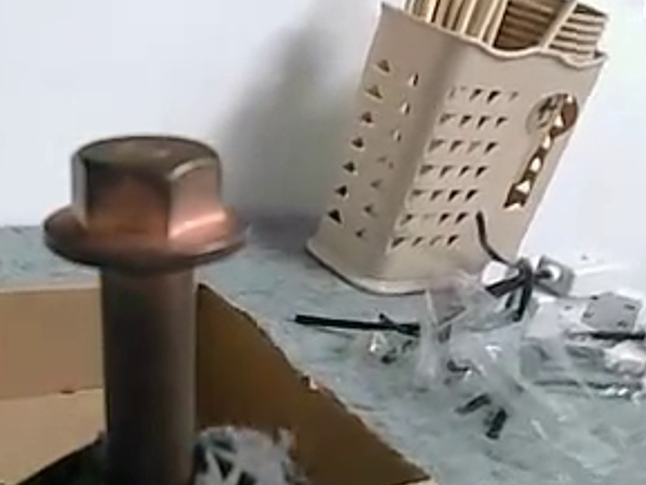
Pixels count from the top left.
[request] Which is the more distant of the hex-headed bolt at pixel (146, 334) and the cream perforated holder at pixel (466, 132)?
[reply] the cream perforated holder
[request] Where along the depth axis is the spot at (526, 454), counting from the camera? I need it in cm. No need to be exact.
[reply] approximately 49 centimetres
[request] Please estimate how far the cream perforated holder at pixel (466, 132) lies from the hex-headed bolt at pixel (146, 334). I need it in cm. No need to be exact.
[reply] approximately 53 centimetres
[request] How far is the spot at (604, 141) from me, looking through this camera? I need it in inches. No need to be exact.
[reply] approximately 36 inches
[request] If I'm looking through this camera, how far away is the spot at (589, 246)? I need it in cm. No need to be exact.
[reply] approximately 98 centimetres
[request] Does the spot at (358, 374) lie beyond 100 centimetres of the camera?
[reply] no
